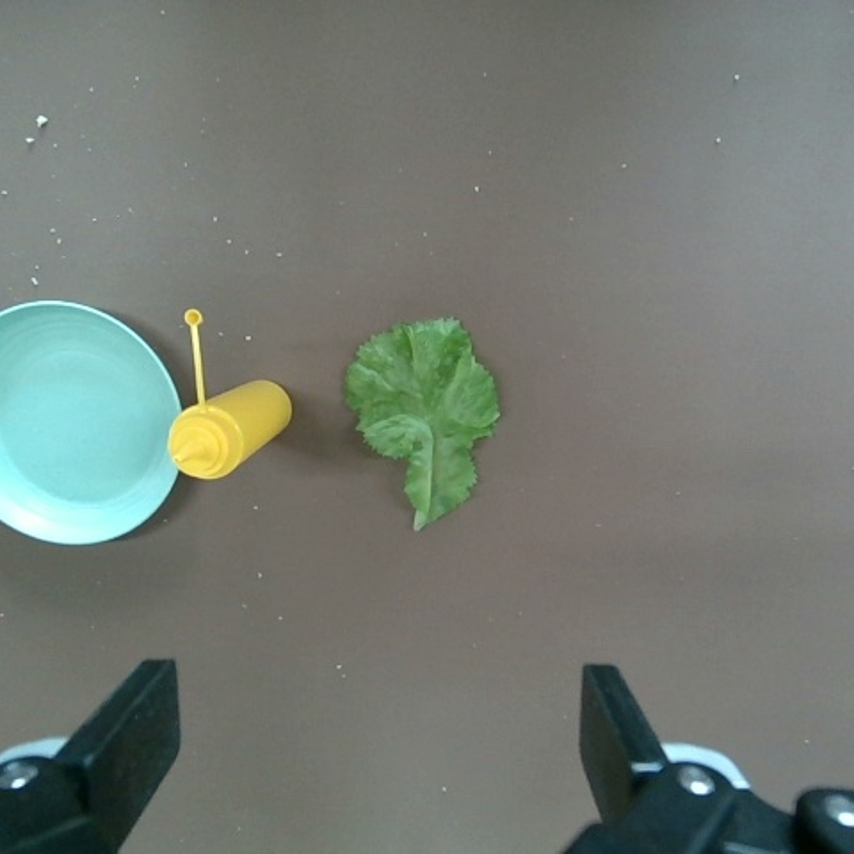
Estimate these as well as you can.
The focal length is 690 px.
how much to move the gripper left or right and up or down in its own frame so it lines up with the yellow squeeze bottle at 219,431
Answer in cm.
The gripper should go 11.5 centimeters to the left and 2.9 centimeters up.
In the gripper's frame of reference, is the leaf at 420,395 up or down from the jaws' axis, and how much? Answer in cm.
In the gripper frame, the vertical correction needed to align with the leaf at 420,395 is 4.2 centimeters up.
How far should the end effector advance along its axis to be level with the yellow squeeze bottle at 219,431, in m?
About 0.260 meters along the axis.
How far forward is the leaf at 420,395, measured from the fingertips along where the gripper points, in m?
About 0.392 meters along the axis.
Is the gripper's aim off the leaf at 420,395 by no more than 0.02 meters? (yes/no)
no
